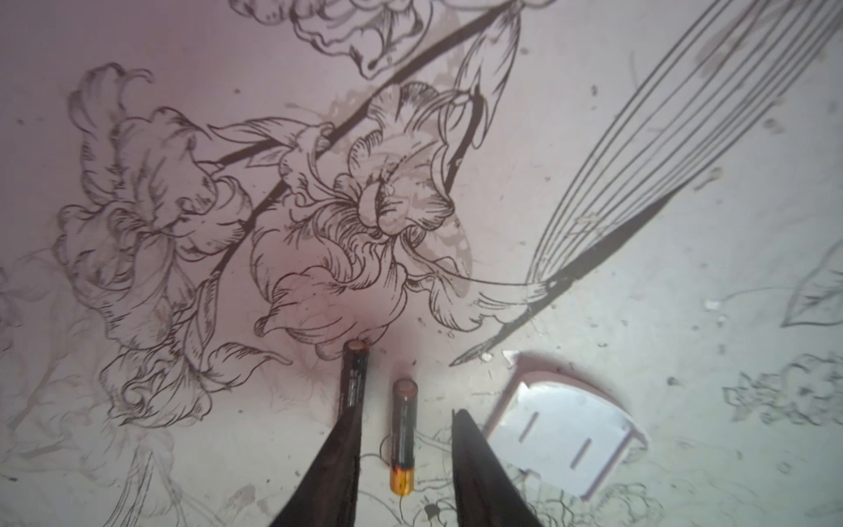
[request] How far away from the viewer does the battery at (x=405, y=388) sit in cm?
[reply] roughly 11.5 cm
